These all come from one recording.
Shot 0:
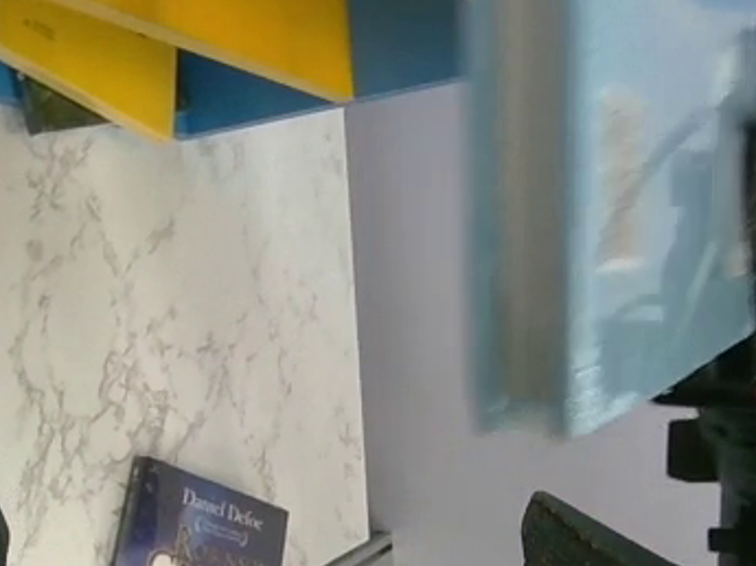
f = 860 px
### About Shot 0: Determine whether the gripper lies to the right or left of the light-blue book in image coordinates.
Left

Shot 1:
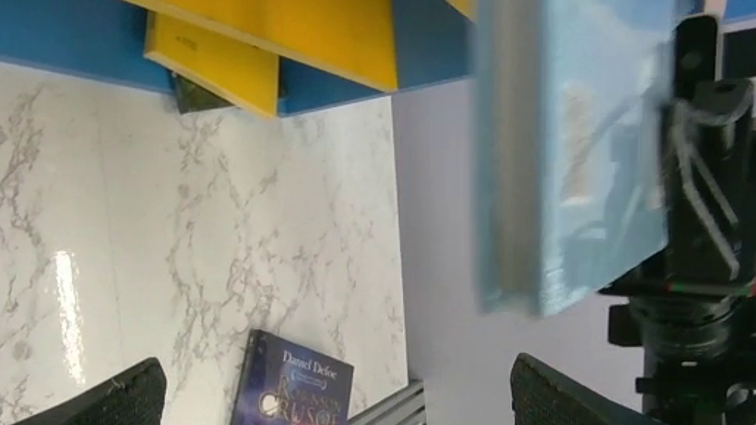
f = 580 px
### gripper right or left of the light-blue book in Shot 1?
Left

